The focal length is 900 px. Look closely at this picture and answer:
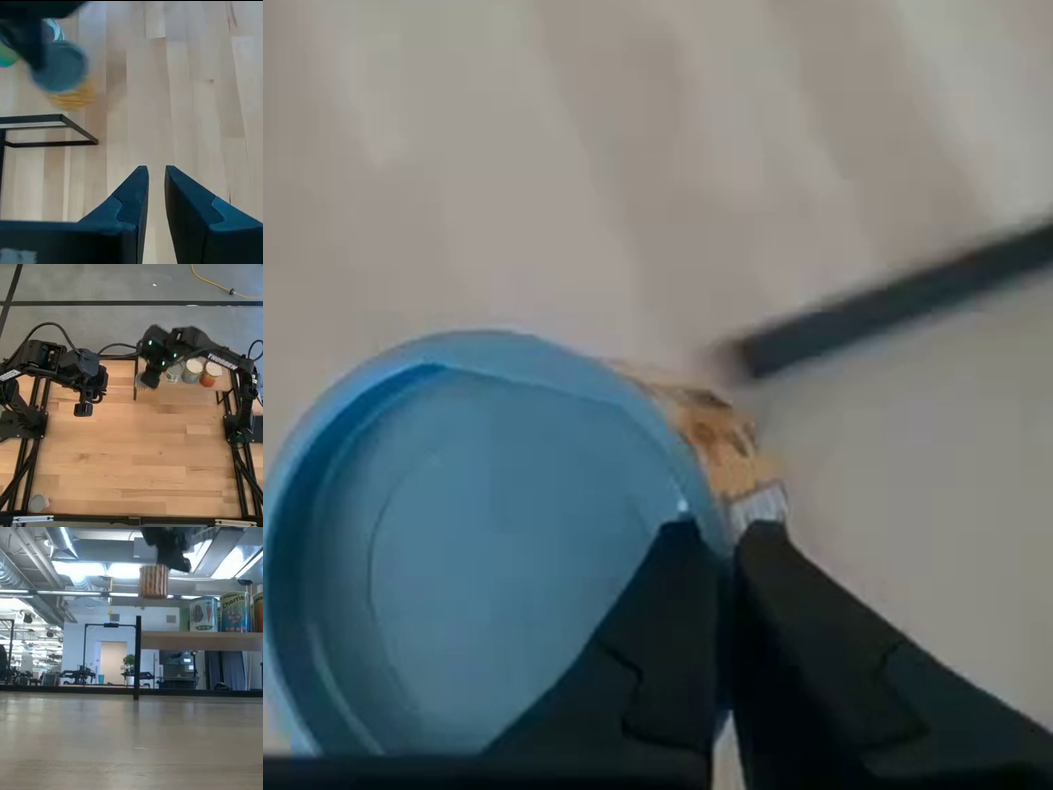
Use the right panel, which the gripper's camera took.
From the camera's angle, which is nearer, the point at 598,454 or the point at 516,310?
the point at 598,454

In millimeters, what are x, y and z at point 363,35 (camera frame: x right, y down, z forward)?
(-137, -167, 410)

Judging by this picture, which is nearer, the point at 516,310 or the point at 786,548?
the point at 786,548

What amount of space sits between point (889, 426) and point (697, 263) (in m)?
0.166

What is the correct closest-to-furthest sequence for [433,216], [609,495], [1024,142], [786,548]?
[786,548] → [609,495] → [1024,142] → [433,216]

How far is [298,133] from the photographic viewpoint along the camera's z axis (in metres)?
0.409

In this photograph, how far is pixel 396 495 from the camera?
0.397ft

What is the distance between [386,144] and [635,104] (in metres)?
0.115

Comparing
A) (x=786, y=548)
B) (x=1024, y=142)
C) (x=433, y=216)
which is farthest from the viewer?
(x=433, y=216)

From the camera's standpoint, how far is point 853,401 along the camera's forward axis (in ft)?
0.772

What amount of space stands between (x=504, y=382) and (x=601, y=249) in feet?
0.907

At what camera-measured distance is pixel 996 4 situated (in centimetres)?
37.4

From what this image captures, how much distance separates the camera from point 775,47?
1.262 feet

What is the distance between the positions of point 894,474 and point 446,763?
0.683 ft

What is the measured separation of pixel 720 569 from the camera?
89 mm

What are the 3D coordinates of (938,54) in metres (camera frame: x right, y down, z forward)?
(0.115, -0.141, 0.375)

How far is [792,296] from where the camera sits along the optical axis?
1.226ft

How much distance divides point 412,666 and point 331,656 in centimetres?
1.2

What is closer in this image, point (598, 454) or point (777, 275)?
point (598, 454)

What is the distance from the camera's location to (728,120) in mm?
384

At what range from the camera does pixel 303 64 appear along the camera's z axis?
41.2 centimetres

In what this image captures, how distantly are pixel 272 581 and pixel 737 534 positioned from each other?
2.58 inches

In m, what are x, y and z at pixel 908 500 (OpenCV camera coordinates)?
(0.063, 0.027, 0.229)
